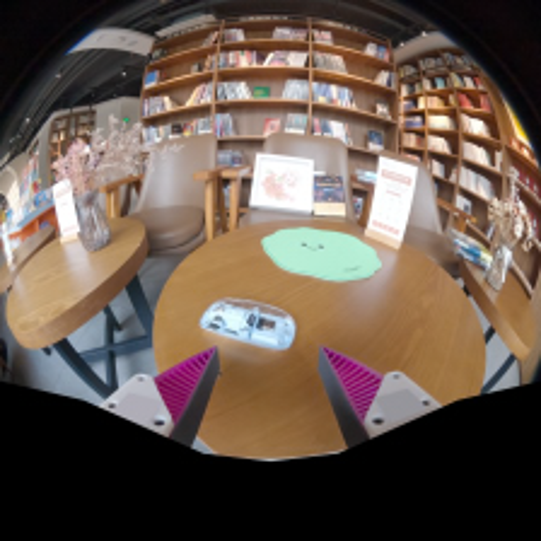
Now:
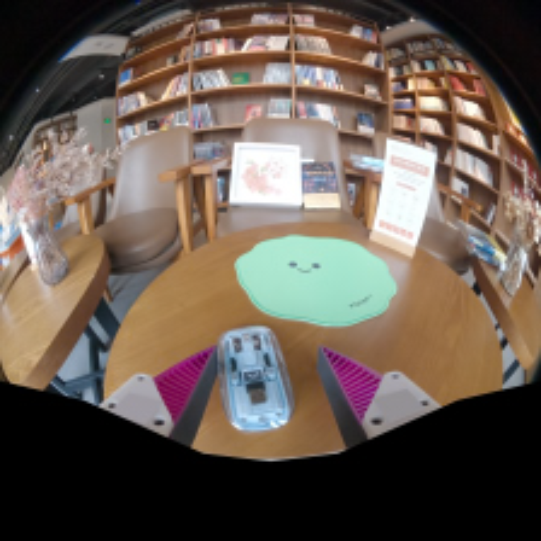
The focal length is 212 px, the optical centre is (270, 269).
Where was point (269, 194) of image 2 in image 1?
[284, 200]
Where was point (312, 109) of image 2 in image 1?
[326, 126]
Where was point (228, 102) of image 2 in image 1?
[248, 114]
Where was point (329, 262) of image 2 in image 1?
[331, 245]
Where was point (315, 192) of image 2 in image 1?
[324, 200]
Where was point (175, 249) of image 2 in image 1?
[198, 241]
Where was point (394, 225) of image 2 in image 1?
[384, 224]
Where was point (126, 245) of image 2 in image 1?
[158, 231]
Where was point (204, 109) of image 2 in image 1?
[225, 119]
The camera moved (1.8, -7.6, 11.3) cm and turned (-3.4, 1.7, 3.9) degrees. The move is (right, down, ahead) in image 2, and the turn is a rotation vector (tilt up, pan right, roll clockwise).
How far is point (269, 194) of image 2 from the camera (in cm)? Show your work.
In image 1: (284, 200)
Lens distortion: small
Without the rotation = (284, 200) rotated by (3.4, -1.7, -3.9) degrees = (273, 185)
Disparity in y = 185 − 194 = -9 px, too small to triangulate
Depth by eye ≈ 82.9 cm
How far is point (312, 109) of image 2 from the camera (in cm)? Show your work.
In image 1: (326, 126)
Lens distortion: too large to triangulate
Depth by eye ≈ 136.3 cm
